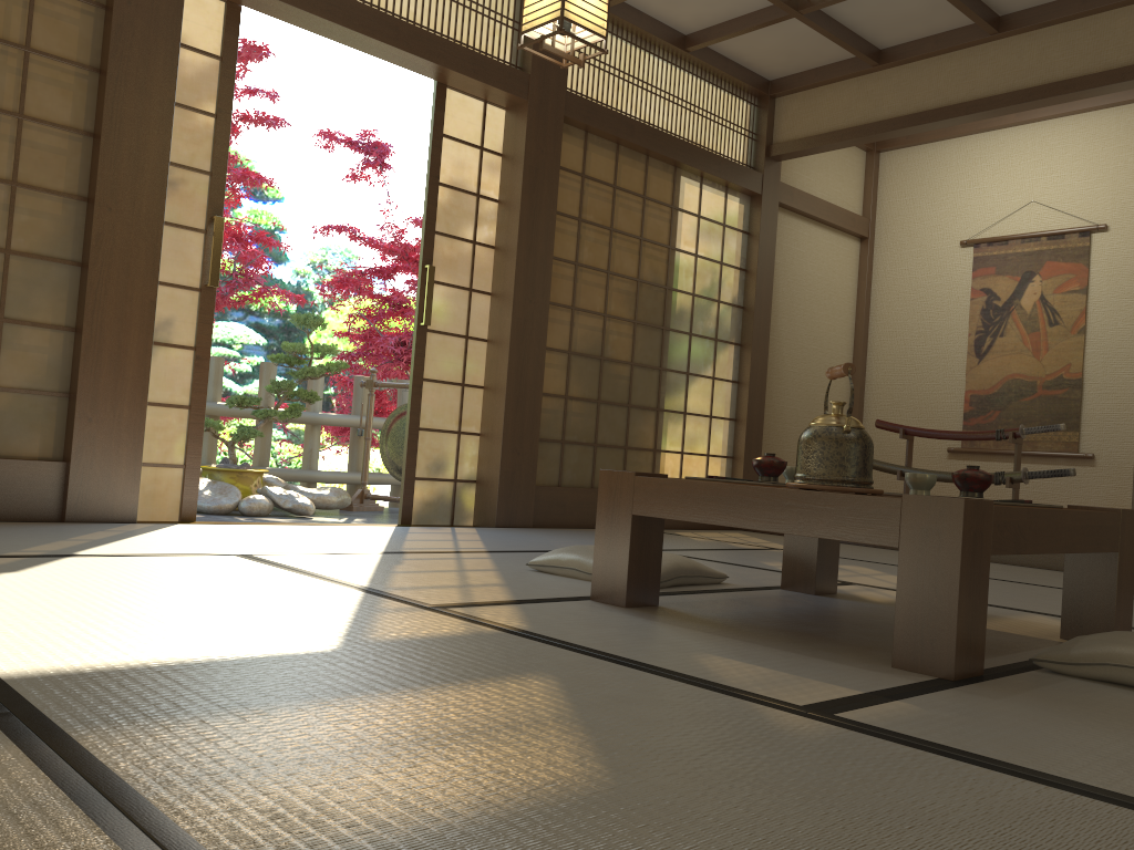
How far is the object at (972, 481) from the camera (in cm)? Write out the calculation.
Endpoints: (952, 479), (993, 479)
Actual span ≈ 10.2 cm
Span in pixels = 993 - 952 = 41 px
Focal length ≈ 980 px
Depth = focal length · actual span / span in pixels = 980 · 10.2 / 41 = 243.8 cm
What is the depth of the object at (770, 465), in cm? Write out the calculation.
Endpoints: (752, 463), (787, 463)
Actual span ≈ 10.0 cm
Span in pixels = 787 - 752 = 35 px
Depth = focal length · actual span / span in pixels = 980 · 10.0 / 35 = 280.0 cm
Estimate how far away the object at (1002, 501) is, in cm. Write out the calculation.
Endpoints: (882, 495), (1067, 505)
Actual span ≈ 45.8 cm
Span in pixels = √((1067 - 882)² + (505 - 495)²) = 185 px
Depth = focal length · actual span / span in pixels = 980 · 45.8 / 185 = 242.6 cm
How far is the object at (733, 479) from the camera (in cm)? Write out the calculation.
Endpoints: (708, 477), (751, 481)
Actual span ≈ 12.6 cm
Span in pixels = √((751 - 708)² + (481 - 477)²) = 43 px
Depth = focal length · actual span / span in pixels = 980 · 12.6 / 43 = 287.2 cm
